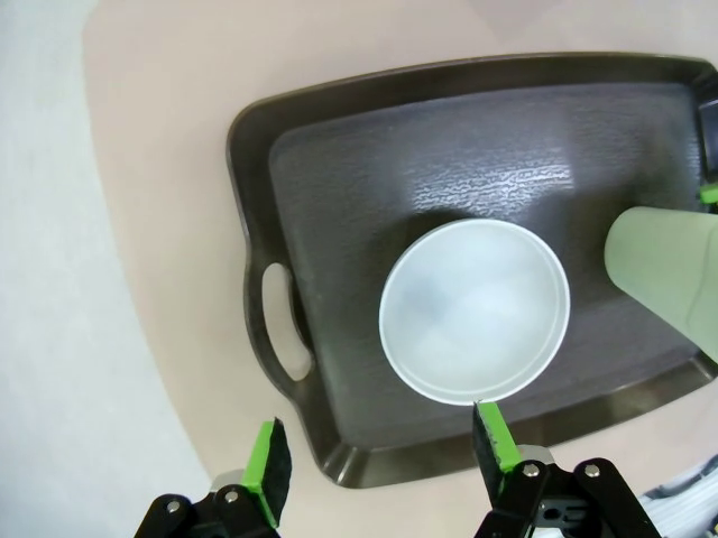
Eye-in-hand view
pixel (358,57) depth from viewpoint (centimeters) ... 24
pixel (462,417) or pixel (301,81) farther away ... pixel (462,417)
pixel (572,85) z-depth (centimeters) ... 25
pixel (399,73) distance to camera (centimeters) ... 24
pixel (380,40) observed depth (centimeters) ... 24
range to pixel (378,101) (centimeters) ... 25
